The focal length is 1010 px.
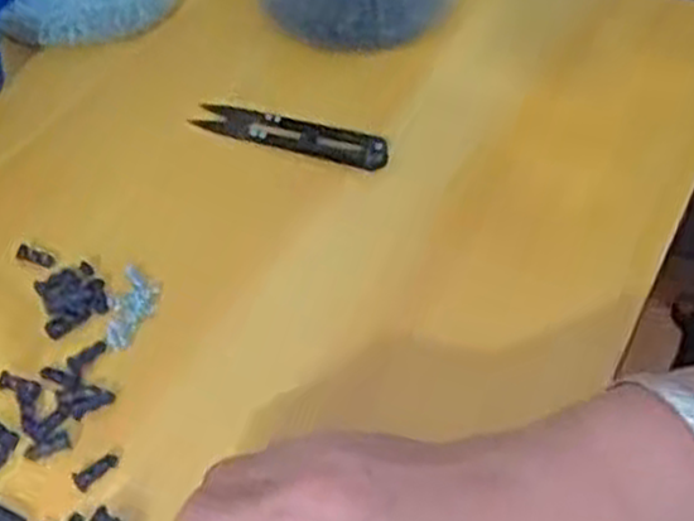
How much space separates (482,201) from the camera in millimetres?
474

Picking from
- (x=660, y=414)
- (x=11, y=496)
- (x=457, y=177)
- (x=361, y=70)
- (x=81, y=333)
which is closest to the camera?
(x=660, y=414)

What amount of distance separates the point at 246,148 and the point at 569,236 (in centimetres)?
15.9

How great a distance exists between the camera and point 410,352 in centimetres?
38.9

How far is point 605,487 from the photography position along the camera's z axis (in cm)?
26.0

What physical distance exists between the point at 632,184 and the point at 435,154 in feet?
0.295

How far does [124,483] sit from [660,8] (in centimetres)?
39.6

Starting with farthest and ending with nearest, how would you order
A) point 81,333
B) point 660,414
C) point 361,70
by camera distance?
point 361,70, point 81,333, point 660,414

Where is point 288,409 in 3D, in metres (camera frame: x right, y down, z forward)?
(-0.022, 0.055, 0.371)

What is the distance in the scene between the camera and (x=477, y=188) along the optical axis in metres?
0.470

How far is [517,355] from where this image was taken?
398 mm

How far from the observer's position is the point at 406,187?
47.5cm

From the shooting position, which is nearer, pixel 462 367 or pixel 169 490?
pixel 169 490

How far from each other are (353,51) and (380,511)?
332 millimetres

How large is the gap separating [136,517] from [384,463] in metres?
0.108

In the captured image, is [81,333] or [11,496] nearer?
[11,496]

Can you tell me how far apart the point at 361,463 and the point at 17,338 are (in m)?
0.184

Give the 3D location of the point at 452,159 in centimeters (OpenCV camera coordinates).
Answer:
(4.9, -4.7, 47.3)

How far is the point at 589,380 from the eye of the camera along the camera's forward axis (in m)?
0.400

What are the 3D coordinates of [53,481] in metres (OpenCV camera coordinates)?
(-0.101, 0.076, 0.340)

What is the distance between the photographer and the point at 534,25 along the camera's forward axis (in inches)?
22.20

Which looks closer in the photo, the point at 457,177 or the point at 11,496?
the point at 11,496

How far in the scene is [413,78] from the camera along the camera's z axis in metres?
0.515
